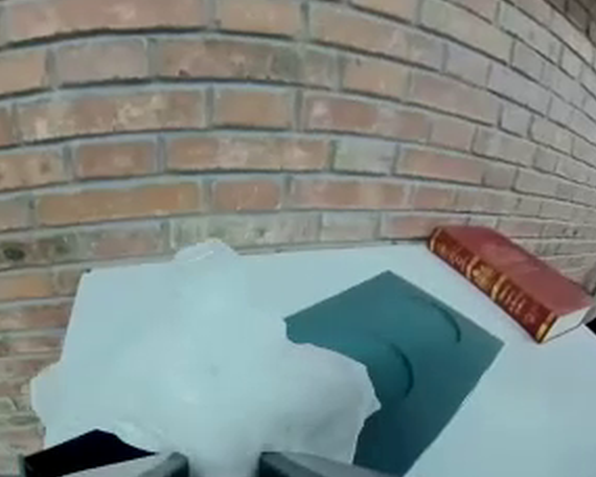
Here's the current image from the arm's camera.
Q: The spot at pixel (452, 168) or the box near (400, 358), which one's closer?
A: box near (400, 358)
Q: How far from the camera would you say the spot at pixel (285, 218) is (m)? No need to be exact.
A: 0.51
Q: Not the pixel distance, the real one: how far is the box near (400, 358) from the spot at pixel (379, 116) (m)? No need to be exact.
A: 0.38
Q: depth of the spot at pixel (178, 24)
[m] No need to be exact.
A: 0.34
Q: depth of the spot at pixel (379, 116) relative to the spot at pixel (431, 365), how much more
[m] No need to be exact.
A: 0.25
